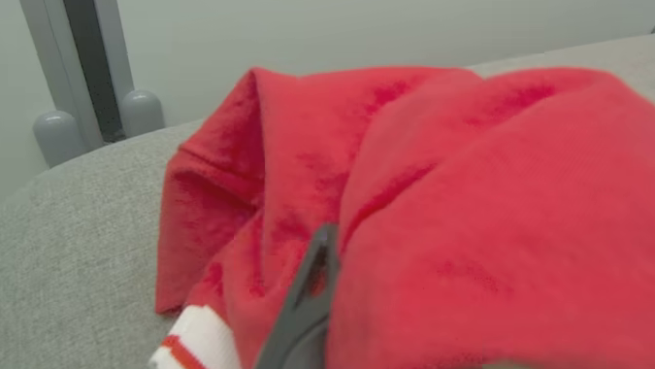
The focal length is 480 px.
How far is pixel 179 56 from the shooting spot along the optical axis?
51.7 cm

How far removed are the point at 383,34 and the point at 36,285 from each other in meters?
0.541

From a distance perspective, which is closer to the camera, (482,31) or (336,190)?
(336,190)

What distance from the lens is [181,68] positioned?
52.6 cm

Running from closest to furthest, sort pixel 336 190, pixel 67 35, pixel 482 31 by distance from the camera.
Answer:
1. pixel 336 190
2. pixel 67 35
3. pixel 482 31

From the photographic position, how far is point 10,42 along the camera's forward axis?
42.6cm

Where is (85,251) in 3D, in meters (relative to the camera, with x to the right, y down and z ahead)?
(-0.098, 0.028, 0.195)

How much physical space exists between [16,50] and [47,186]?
25.8cm

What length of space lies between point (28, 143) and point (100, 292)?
1.249 ft

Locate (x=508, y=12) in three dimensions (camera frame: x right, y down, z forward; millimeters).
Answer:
(280, -267, 732)

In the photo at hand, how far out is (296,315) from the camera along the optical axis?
7.7cm

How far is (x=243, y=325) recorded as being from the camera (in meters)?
0.105

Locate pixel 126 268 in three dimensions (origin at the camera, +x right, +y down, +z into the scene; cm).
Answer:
(-7.7, 3.2, 18.4)

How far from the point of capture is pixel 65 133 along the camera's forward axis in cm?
48.9

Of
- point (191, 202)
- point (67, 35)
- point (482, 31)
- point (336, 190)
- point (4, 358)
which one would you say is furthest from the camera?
point (482, 31)

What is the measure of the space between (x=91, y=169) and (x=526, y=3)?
709mm

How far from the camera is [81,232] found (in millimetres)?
205

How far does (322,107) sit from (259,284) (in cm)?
4.6

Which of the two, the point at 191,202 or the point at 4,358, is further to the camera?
the point at 4,358

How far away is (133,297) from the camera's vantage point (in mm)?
172

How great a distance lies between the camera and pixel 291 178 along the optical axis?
10.7cm

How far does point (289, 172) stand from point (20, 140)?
1.547 ft

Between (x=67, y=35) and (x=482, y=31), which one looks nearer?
(x=67, y=35)
